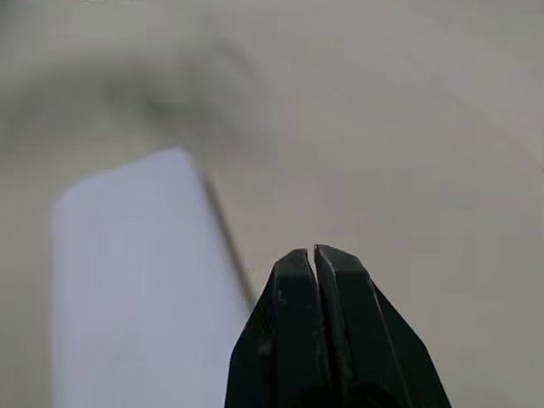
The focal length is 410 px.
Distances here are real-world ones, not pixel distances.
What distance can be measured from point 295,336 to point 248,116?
24.2 centimetres

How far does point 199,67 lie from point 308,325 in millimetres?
306

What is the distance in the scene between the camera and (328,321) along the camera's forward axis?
69mm

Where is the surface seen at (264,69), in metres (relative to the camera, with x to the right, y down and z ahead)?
(-0.006, -0.106, 0.324)

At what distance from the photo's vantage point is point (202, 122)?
292 mm

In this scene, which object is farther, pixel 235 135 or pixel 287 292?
pixel 235 135

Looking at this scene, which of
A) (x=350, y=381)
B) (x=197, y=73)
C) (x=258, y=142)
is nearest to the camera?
(x=350, y=381)

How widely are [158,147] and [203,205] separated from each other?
6.5cm

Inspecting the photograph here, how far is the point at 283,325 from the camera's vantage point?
0.065m

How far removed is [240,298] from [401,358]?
0.492ft

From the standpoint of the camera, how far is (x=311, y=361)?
60mm

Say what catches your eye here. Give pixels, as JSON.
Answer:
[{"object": "case", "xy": [123, 311]}]

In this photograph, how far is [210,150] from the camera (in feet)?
0.893

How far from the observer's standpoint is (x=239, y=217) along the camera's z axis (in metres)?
0.236

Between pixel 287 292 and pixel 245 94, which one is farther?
pixel 245 94

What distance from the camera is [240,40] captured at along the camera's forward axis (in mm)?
353

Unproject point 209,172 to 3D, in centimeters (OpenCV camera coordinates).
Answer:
(-3.9, -2.0, 26.0)

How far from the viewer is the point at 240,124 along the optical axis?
0.286m
